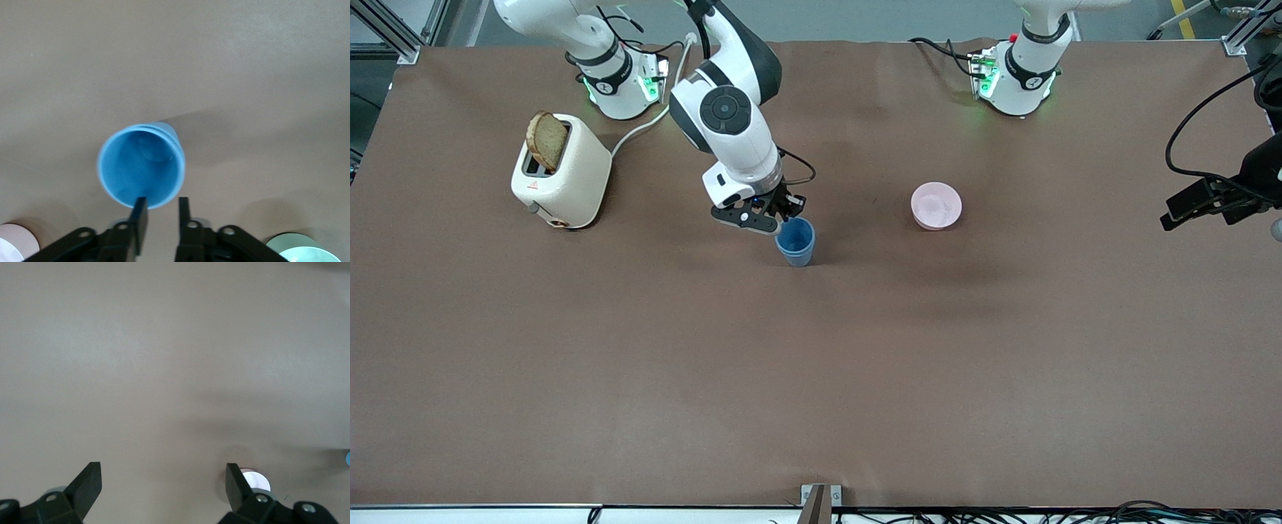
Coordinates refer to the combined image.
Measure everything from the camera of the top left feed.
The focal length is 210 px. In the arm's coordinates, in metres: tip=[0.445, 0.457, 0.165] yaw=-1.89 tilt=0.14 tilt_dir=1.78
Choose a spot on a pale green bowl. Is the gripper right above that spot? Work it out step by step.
Pale green bowl: at (298, 250)
Spot straight below the gripper: (170, 183)
Gap right in the picture: about 0.173 m
Gap up in the picture: about -0.140 m
Picture right, in the arm's axes = (cos(yaw), sin(yaw)) = (cos(-1.89), sin(-1.89)) = (-0.314, -0.949)
Picture up, in the arm's axes = (-sin(yaw), cos(yaw)) = (0.949, -0.314)
Move = gap right * picture right + gap up * picture up = 0.173 * (-0.314, -0.949) + (-0.140) * (0.949, -0.314) = (-0.187, -0.120) m
Goal = tip + move = (0.445, 0.457) + (-0.187, -0.120) = (0.258, 0.337) m
Length of the move = sqrt((-0.187)^2 + (-0.120)^2) = 0.222 m
Lined up (within 0.02 m)? 0.222 >= 0.02, so no
